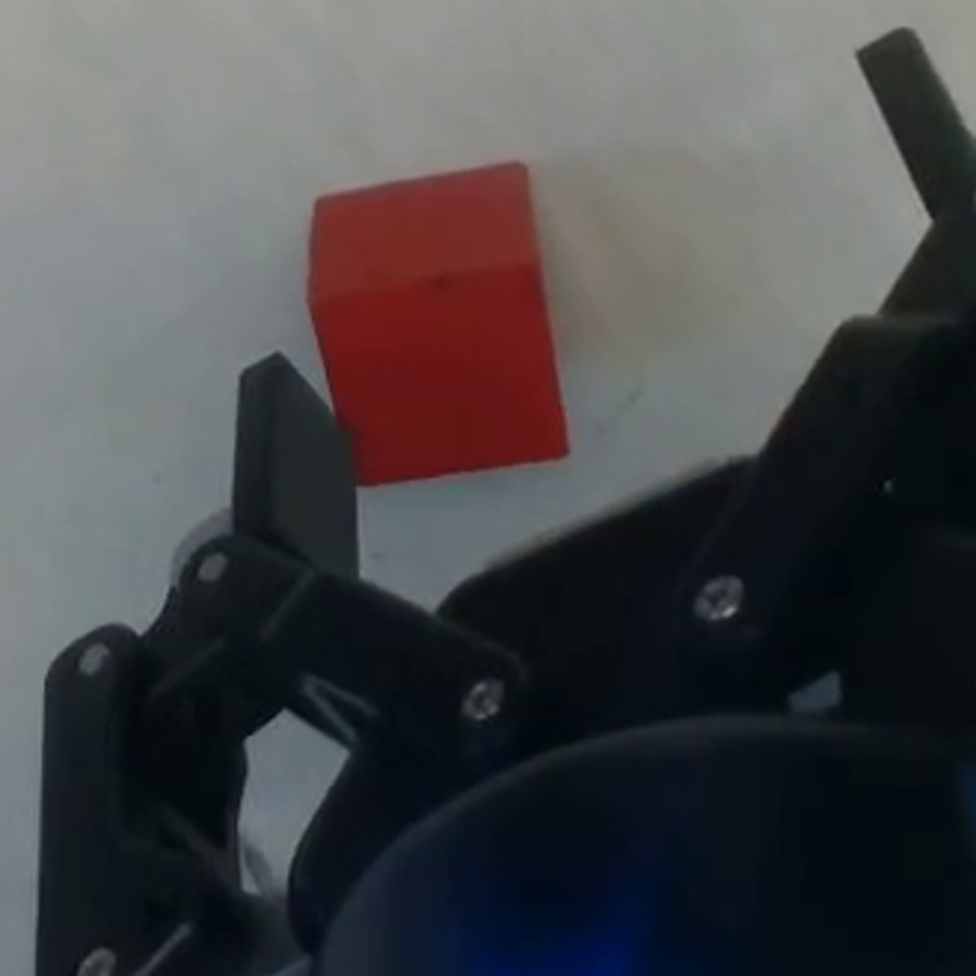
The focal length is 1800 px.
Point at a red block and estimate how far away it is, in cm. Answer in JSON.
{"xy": [431, 318], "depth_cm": 37.3}
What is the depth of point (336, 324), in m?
0.375
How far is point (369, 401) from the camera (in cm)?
38.4
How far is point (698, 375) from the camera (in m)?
0.437
